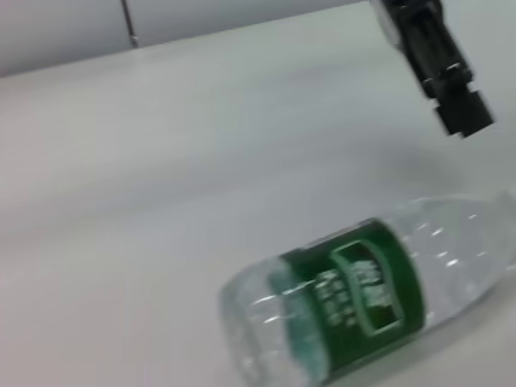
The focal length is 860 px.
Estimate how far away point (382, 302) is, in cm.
39.0
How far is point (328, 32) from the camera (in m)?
0.881
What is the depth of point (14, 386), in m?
0.429
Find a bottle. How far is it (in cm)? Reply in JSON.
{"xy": [314, 312], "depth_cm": 37.8}
